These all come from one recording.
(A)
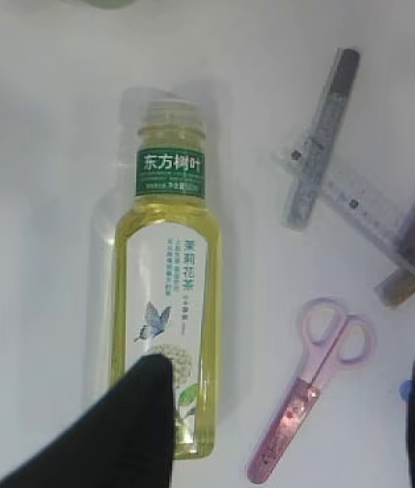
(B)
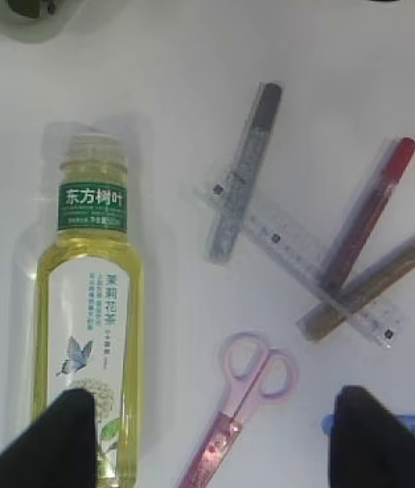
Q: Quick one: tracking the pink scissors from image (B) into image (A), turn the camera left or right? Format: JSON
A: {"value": "right"}
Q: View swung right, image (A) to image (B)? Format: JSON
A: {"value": "yes"}
